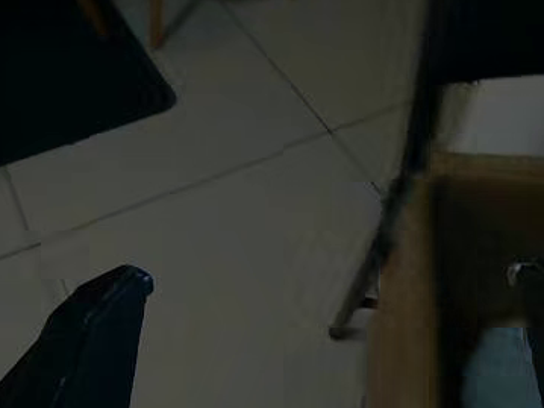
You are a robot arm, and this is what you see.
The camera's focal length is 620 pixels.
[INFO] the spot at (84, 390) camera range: 3 inches
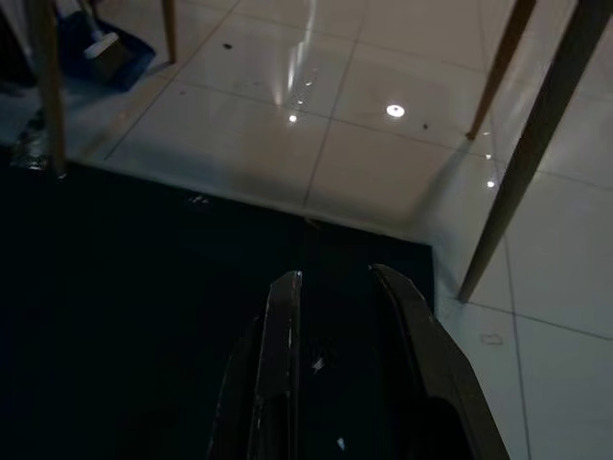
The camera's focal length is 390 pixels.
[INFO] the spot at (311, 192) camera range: 42 inches
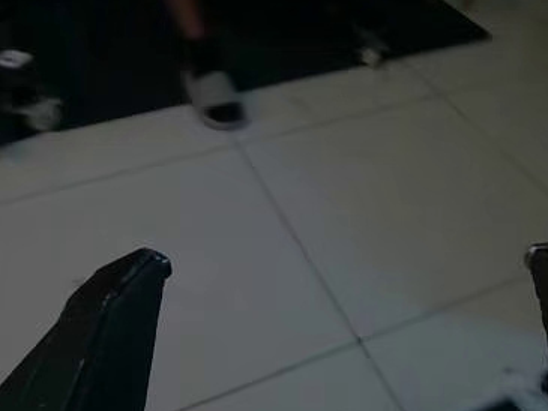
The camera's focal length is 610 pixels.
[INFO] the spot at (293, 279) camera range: 44 inches
